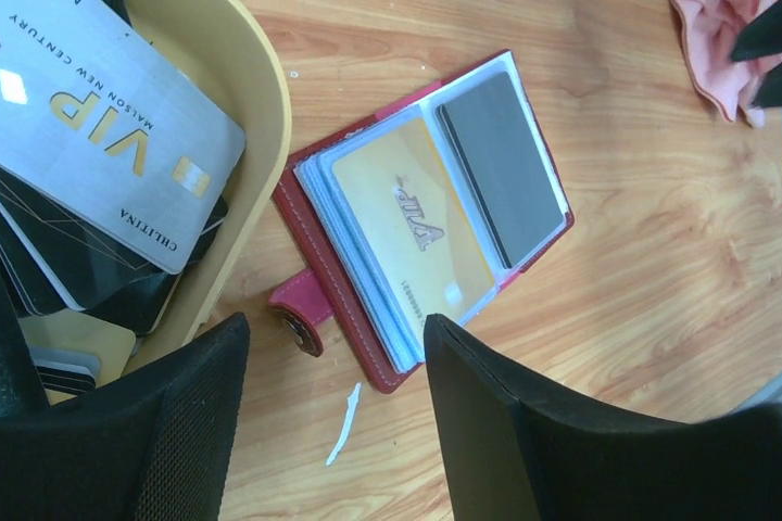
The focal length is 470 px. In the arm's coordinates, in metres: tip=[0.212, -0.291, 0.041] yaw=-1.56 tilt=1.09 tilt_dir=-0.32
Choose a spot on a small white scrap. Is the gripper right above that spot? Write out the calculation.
Small white scrap: at (356, 393)
Going straight down, the gripper lands at: (310, 323)
Offset right in the image ≈ 0.031 m
Offset up in the image ≈ -0.028 m
Image right, in the arm's axes = (cos(yaw), sin(yaw)) = (cos(-1.56), sin(-1.56)) = (0.011, -1.000)
Image up, in the arm's axes = (-sin(yaw), cos(yaw)) = (1.000, 0.011)
Move = offset right * image right + offset up * image up = 0.031 * (0.011, -1.000) + (-0.028) * (1.000, 0.011) = (-0.028, -0.031) m
New position = tip + move = (0.212, -0.291) + (-0.028, -0.031) = (0.184, -0.322) m
Length of the move = sqrt((-0.028)^2 + (-0.031)^2) = 0.042 m
Lined up (within 0.02 m)? 0.042 >= 0.02, so no
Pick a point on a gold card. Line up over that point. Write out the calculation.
Gold card: at (391, 174)
Going straight down, the gripper lands at: (310, 323)
Offset right in the image ≈ 0.036 m
Offset up in the image ≈ 0.061 m
Image right, in the arm's axes = (cos(yaw), sin(yaw)) = (cos(-1.56), sin(-1.56)) = (0.011, -1.000)
Image up, in the arm's axes = (-sin(yaw), cos(yaw)) = (1.000, 0.011)
Move = offset right * image right + offset up * image up = 0.036 * (0.011, -1.000) + 0.061 * (1.000, 0.011) = (0.061, -0.035) m
New position = tip + move = (0.212, -0.291) + (0.061, -0.035) = (0.273, -0.326) m
Length of the move = sqrt(0.061^2 + (-0.035)^2) = 0.070 m
Already lined up (within 0.02 m)? 0.070 >= 0.02, so no
